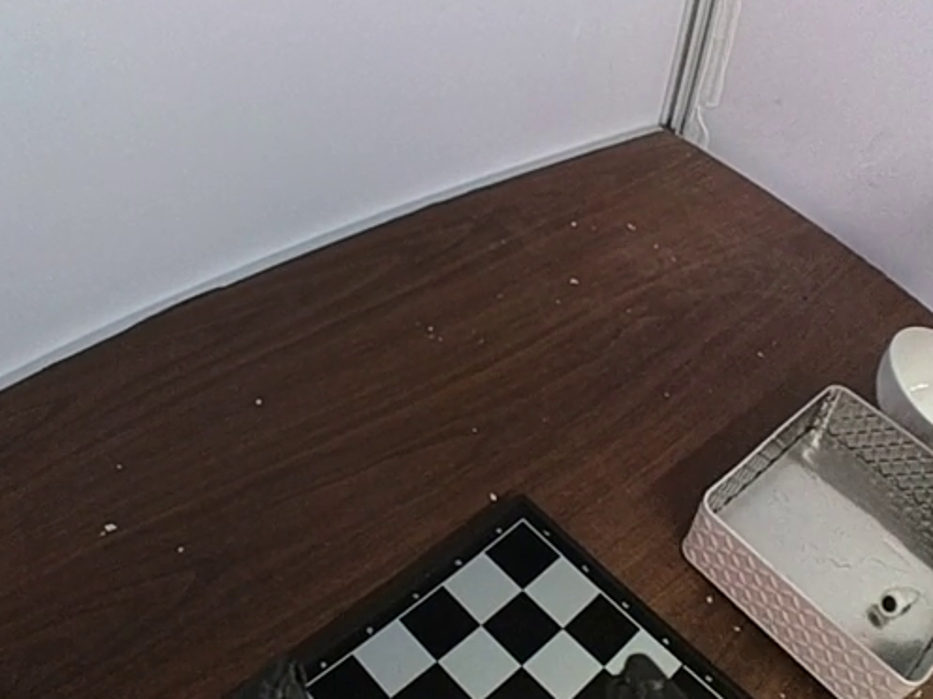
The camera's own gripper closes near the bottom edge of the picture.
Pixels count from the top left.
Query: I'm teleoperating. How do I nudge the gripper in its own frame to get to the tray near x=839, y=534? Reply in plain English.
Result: The fingertips will meet the tray near x=839, y=534 after a gripper-frame move of 25.9 centimeters to the right, 17.2 centimeters down and 22.4 centimeters forward.
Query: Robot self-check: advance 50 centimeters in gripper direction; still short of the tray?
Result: No.
